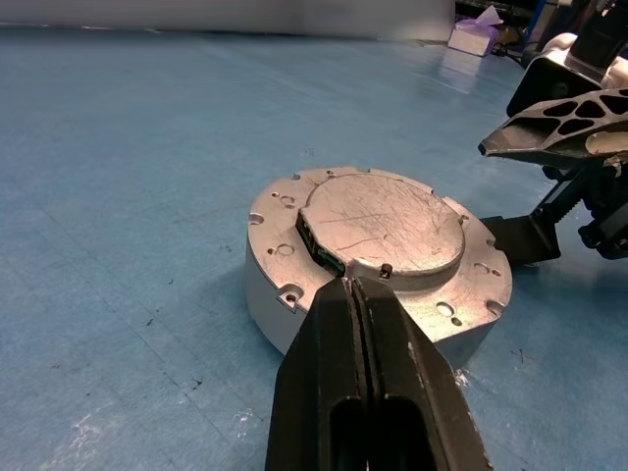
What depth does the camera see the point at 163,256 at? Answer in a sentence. The range from the camera to the point at 163,256 is 6.1in.
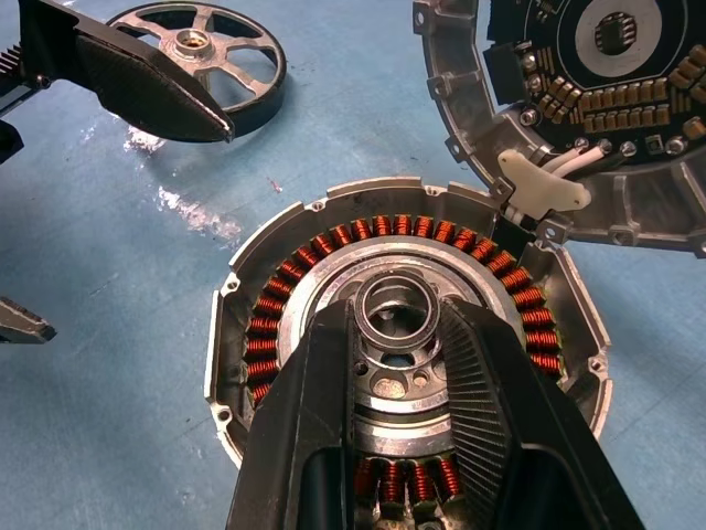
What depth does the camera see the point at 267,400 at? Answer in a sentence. The range from the camera to the point at 267,400 is 2.7in.
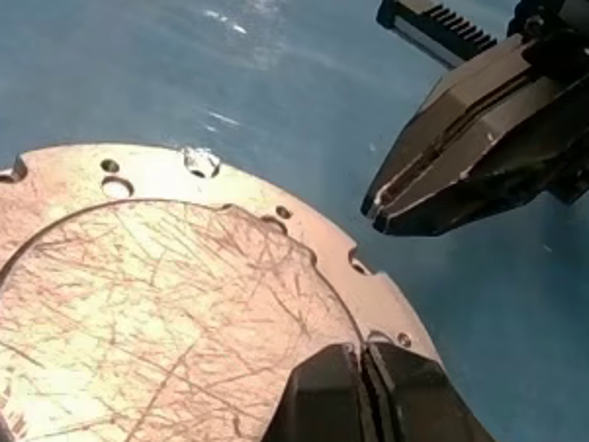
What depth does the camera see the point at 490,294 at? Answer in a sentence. The range from the camera to the point at 490,294 is 9.5in.
